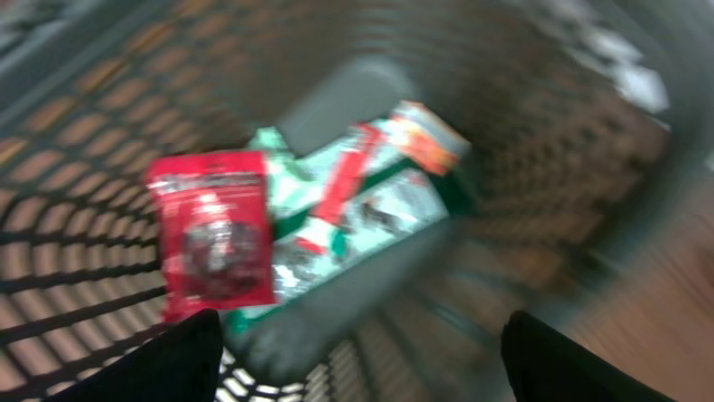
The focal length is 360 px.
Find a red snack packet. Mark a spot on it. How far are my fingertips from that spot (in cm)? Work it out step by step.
Where the fingertips would meet: at (355, 329), depth ≈ 9.5 cm
Red snack packet: at (206, 188), depth ≈ 34.7 cm
Forward = object depth - fingertip depth = 34.7 - 9.5 = 25.2 cm
Right of the fingertips ≈ -14.5 cm
Down from the fingertips ≈ -4.6 cm
Distance = sqrt(forward^2 + right^2 + down^2) = sqrt(25.2^2 + (-14.5)^2 + (-4.6)^2) = 29.4 cm
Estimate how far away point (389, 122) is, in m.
0.43
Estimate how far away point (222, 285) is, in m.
0.35
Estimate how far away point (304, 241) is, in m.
0.40
